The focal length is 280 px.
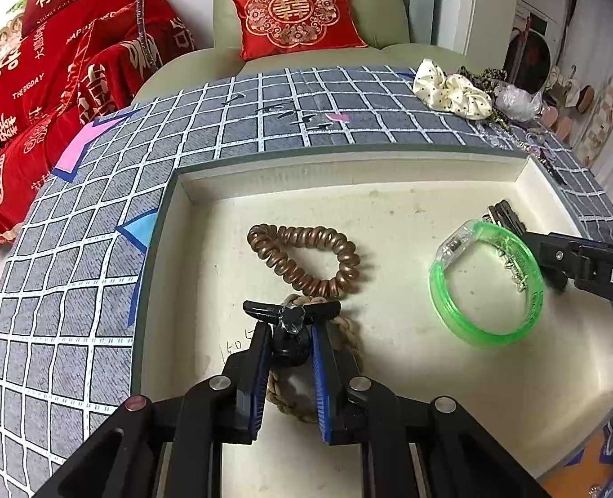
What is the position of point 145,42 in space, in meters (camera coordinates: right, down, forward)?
(-0.535, -0.717, 0.631)

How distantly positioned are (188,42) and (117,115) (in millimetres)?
1095

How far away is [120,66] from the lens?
51.3 cm

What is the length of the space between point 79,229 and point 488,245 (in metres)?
0.32

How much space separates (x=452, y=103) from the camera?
24.9 cm

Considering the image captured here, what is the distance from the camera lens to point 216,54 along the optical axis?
0.66m

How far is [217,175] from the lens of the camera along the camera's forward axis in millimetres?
170

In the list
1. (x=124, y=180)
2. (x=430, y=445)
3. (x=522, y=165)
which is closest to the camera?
(x=430, y=445)

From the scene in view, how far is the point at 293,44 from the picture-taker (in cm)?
70.0

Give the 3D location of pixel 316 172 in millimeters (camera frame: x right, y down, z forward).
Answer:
(7, -51, 179)

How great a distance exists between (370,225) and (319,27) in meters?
0.86

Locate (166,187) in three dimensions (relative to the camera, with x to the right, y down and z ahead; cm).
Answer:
(-8.5, -3.8, 15.2)

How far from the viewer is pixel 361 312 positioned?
0.451 feet

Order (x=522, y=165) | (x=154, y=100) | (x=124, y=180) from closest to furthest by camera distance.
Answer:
(x=522, y=165)
(x=124, y=180)
(x=154, y=100)

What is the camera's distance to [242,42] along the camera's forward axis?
0.72 meters

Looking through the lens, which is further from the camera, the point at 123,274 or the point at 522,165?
the point at 522,165

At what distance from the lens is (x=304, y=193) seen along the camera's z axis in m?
0.19

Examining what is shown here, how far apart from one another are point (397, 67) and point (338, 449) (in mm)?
474

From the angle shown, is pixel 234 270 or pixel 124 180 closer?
pixel 234 270

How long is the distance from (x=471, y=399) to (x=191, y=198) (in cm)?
20.7

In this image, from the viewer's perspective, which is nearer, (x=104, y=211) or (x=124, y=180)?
(x=104, y=211)

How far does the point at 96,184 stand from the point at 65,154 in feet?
0.54

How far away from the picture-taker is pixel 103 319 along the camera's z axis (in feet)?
0.46
